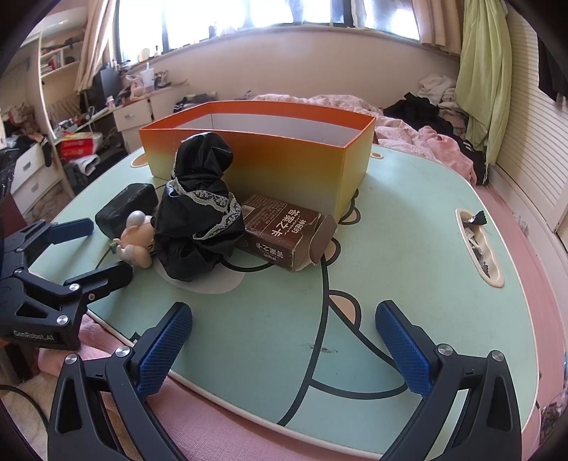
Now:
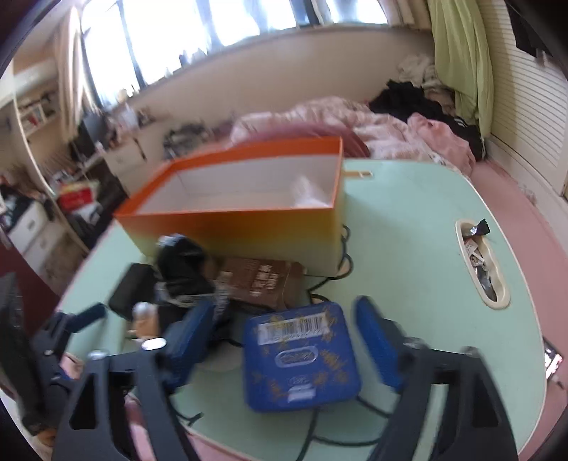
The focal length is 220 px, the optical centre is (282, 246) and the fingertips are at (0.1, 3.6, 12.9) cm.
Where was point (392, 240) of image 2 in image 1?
[400, 211]
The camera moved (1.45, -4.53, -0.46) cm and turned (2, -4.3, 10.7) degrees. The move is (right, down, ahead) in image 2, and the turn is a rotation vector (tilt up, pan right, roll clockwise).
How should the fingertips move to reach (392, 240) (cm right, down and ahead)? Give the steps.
Same point in image 1: (400, 211)
Lens distortion: too large to triangulate
Depth ≈ 18.7 cm
Right of the camera ≈ 10.2 cm
Down from the camera ≈ -0.5 cm
Offset = (right, down, depth) - fingertips = (10.2, -0.5, 18.7) - (0.1, 3.6, 12.9) = (10.1, -4.1, 5.8) cm
Between the fingers? no
